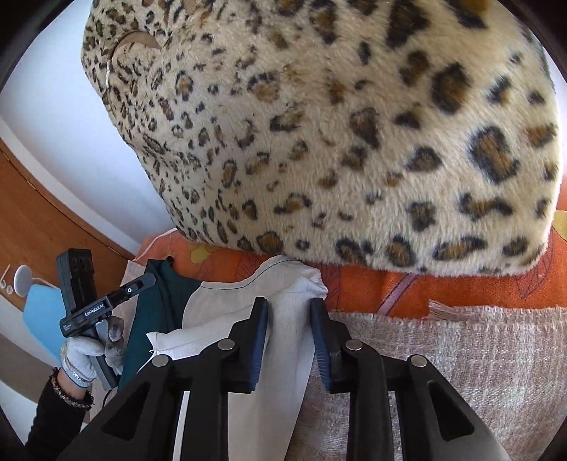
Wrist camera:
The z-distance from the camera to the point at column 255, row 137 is 11.3 cm.
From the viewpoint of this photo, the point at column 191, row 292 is 20.4 cm away.
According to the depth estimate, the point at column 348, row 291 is 12.0 cm from the camera.
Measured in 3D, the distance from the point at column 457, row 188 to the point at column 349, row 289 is 8.0 cm.
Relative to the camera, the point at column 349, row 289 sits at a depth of 12.0 cm.
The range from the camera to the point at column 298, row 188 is 11.6 cm.
